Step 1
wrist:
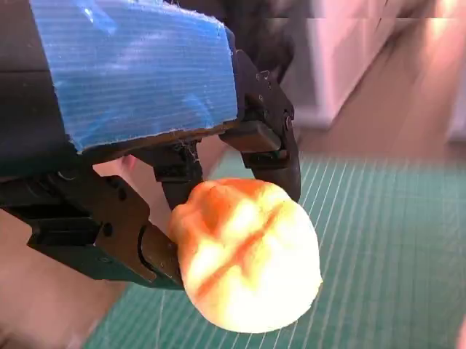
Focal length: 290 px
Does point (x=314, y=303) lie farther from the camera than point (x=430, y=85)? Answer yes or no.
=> No.
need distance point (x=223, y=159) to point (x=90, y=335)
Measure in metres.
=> 0.246 meters.
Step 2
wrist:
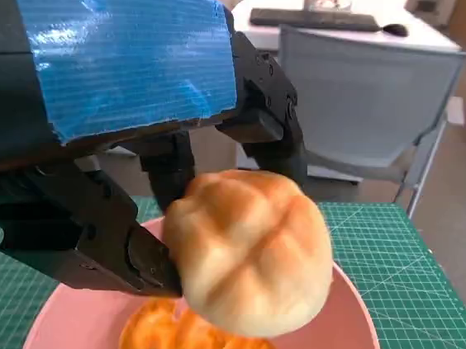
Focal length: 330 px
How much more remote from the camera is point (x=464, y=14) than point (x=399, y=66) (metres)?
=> 2.720 meters.
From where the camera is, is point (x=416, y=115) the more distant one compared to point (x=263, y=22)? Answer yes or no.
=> No.
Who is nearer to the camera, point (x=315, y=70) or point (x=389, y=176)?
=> Point (x=315, y=70).
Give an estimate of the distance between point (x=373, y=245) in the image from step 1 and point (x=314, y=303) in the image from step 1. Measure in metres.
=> 0.071 meters.
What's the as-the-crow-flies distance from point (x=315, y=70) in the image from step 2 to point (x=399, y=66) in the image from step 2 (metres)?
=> 0.202 meters.
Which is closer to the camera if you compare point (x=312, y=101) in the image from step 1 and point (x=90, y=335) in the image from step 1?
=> Point (x=90, y=335) in the image from step 1.
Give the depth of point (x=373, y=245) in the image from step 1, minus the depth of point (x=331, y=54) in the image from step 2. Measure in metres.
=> -0.572 meters.
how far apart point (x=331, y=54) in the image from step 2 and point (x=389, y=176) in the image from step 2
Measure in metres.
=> 0.461 meters.
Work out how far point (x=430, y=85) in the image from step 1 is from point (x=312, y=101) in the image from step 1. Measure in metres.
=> 0.563 meters.
